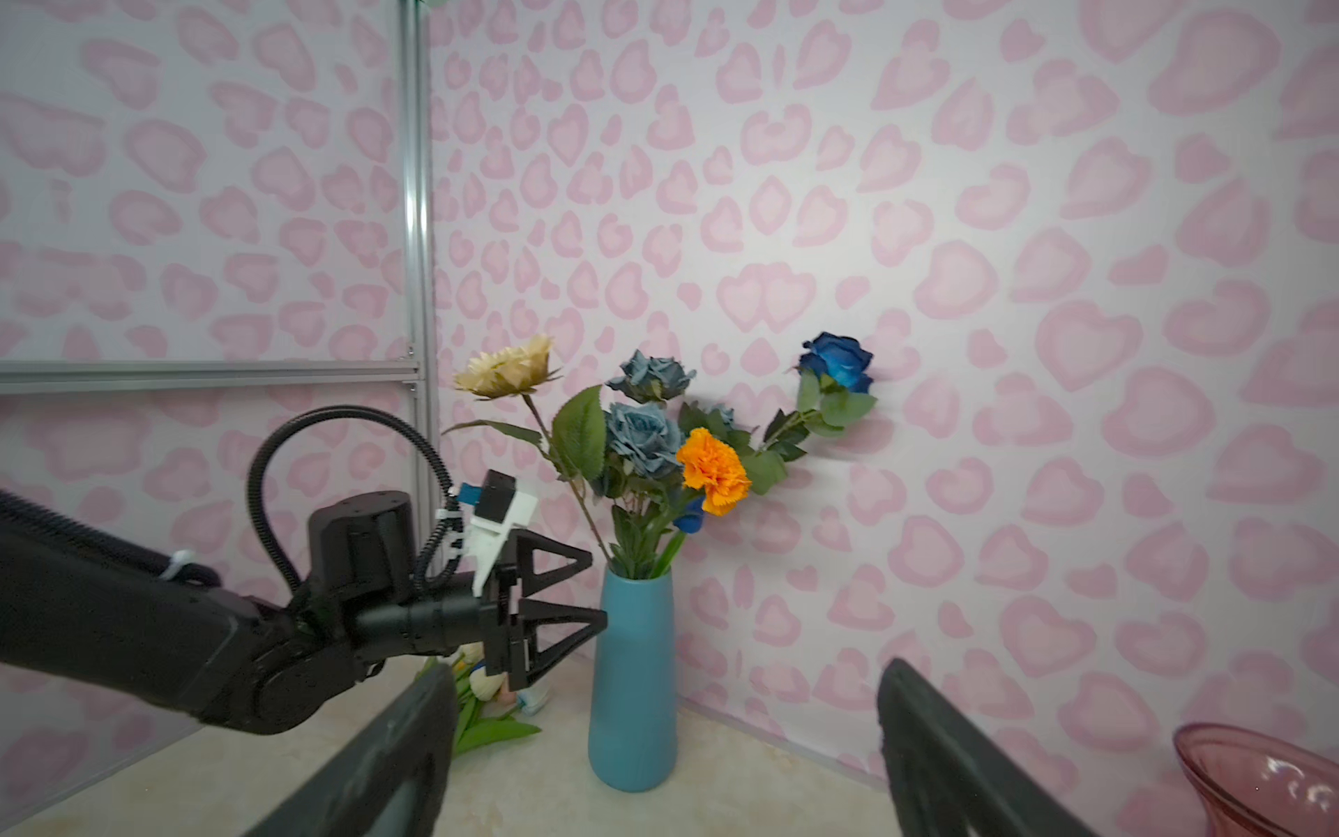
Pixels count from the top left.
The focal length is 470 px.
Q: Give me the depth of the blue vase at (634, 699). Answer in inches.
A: About 18.7 inches
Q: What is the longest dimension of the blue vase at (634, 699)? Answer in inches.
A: About 8.3 inches
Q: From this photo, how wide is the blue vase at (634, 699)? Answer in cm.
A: About 8.5 centimetres
